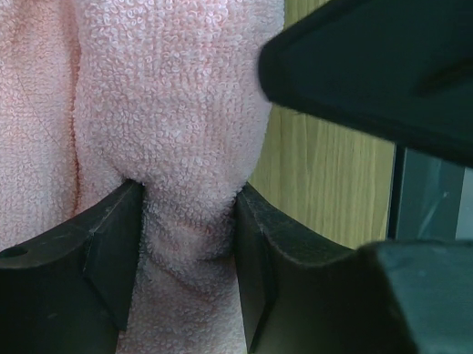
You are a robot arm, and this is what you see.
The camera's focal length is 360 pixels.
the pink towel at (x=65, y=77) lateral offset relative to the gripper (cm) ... 4.6 left
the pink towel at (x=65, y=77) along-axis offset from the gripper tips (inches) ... 1.0
